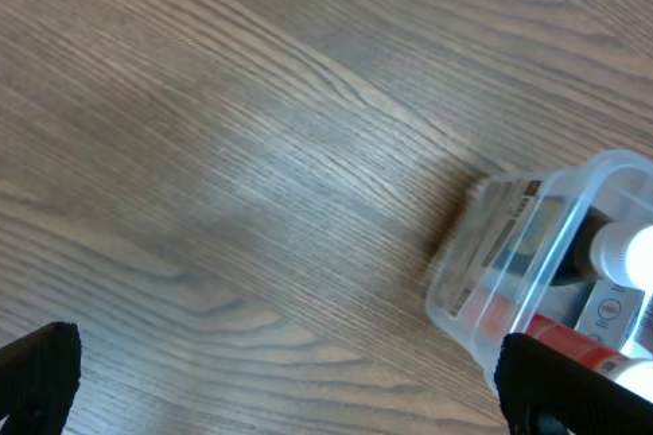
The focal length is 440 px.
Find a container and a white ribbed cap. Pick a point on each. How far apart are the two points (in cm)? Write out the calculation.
Container: pixel (493, 267), depth ≈ 23.1 cm
White ribbed cap: pixel (640, 259), depth ≈ 18.7 cm
Gap in the image plane ≈ 4.5 cm
Depth gap = 23.1 − 18.7 = 4.4 cm
Straight-line distance = √(gap in the image plane² + depth gap²) = √(4.5² + 4.4²) = 6.3 cm
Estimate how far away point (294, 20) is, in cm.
27.3
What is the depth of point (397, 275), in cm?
29.4
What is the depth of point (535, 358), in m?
0.082
